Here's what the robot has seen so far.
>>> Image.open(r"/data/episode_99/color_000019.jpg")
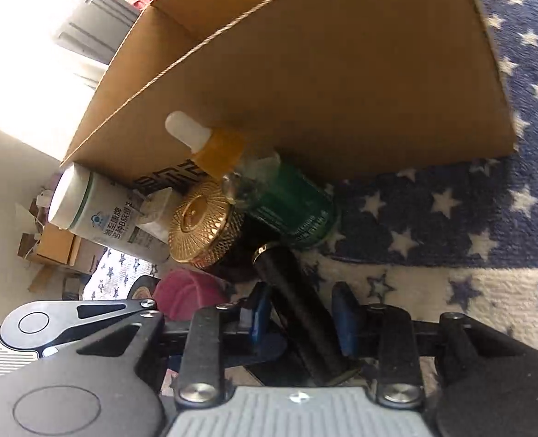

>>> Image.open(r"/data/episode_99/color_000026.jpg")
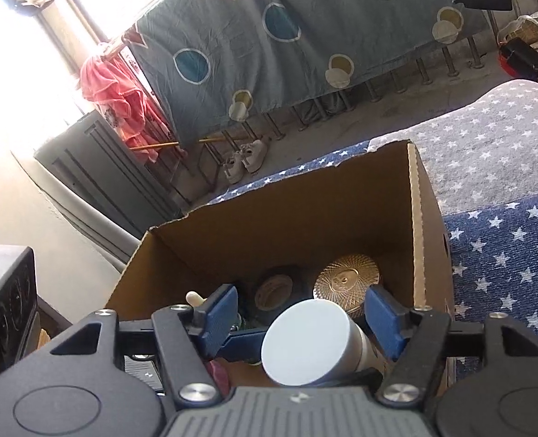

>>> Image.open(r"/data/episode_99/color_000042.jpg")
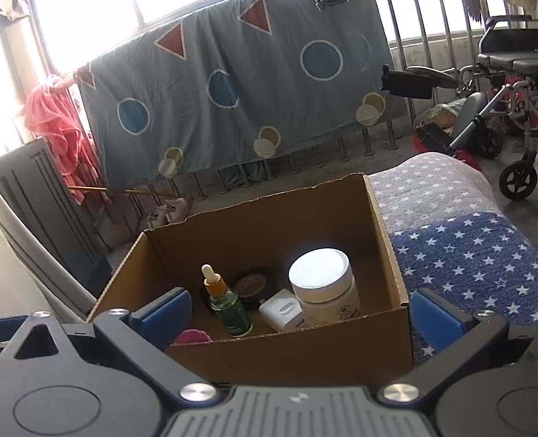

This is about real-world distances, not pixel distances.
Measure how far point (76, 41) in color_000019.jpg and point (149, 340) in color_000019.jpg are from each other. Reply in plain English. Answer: The distance separating point (76, 41) in color_000019.jpg and point (149, 340) in color_000019.jpg is roughly 153.6 cm.
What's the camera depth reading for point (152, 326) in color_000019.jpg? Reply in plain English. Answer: Looking through the camera, point (152, 326) in color_000019.jpg is about 8.8 cm away.
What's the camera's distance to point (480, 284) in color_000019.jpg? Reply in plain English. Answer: The camera is separated from point (480, 284) in color_000019.jpg by 14.5 cm.
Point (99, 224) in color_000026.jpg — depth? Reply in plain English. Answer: Point (99, 224) in color_000026.jpg lies at roughly 125.9 cm from the camera.
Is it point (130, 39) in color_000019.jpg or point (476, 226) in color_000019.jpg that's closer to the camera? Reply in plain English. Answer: Between point (476, 226) in color_000019.jpg and point (130, 39) in color_000019.jpg, the nearer to the camera turns out to be point (476, 226) in color_000019.jpg.
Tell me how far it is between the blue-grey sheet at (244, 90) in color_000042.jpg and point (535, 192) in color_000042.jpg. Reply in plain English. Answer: The real-world distance between the blue-grey sheet at (244, 90) in color_000042.jpg and point (535, 192) in color_000042.jpg is approximately 154.4 cm.
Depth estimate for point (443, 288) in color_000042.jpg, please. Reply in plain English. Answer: Point (443, 288) in color_000042.jpg sits 36.7 cm from the camera.
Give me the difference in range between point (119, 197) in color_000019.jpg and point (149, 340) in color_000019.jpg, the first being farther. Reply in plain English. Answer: With point (149, 340) in color_000019.jpg set to zero depth, point (119, 197) in color_000019.jpg sits at 19.6 cm.
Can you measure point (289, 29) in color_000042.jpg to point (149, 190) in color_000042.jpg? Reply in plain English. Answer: The distance separating point (289, 29) in color_000042.jpg and point (149, 190) in color_000042.jpg is roughly 132.6 cm.
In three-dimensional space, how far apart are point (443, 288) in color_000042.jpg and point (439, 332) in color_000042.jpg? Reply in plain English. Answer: Measured in 3D, the distance from point (443, 288) in color_000042.jpg to point (439, 332) in color_000042.jpg is 31.3 cm.
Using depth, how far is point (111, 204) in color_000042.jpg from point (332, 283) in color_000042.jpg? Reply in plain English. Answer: The Euclidean distance from point (111, 204) in color_000042.jpg to point (332, 283) in color_000042.jpg measures 224.2 cm.
